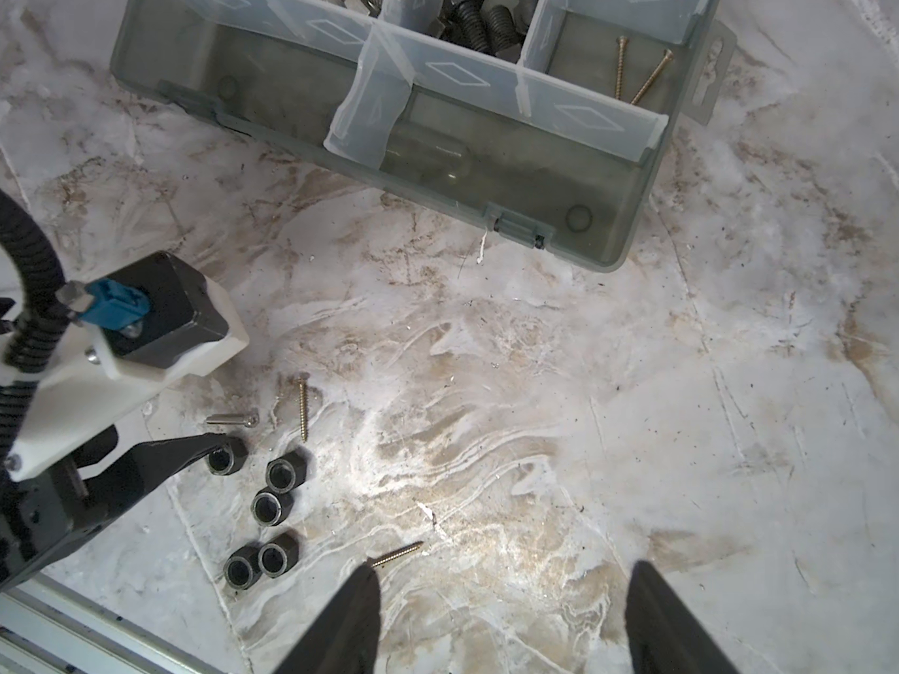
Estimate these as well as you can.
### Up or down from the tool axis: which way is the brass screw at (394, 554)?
Down.

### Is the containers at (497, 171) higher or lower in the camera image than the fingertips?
Higher.

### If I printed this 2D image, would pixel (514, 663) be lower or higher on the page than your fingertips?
Lower.

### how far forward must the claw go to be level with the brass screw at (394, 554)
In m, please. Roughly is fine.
About 0.13 meters.

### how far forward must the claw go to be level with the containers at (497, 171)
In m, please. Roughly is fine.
About 0.22 meters.

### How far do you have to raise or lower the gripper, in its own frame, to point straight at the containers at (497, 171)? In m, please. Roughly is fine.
0.05 meters up.

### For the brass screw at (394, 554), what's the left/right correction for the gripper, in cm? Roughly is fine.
7 centimeters left.

